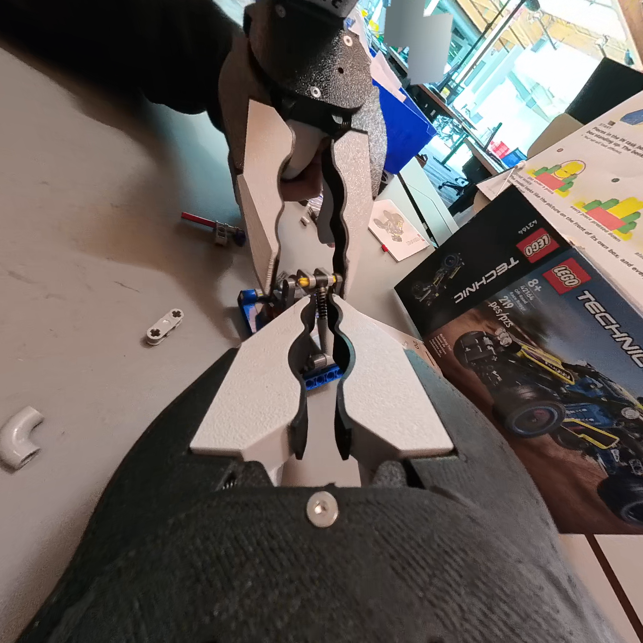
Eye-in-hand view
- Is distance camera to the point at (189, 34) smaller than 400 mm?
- yes
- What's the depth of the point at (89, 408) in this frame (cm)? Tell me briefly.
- In this image, the depth of the point at (89, 408) is roughly 11.7 cm.
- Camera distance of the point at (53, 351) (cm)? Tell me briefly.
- In camera coordinates, the point at (53, 351) has a depth of 12.1 cm.
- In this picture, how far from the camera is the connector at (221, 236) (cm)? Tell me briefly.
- The estimated depth of the connector at (221, 236) from the camera is 20.2 cm.
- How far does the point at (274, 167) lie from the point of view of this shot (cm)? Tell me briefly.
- Seen from the camera, the point at (274, 167) lies at a depth of 14.7 cm.
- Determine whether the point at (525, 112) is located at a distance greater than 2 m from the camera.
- yes
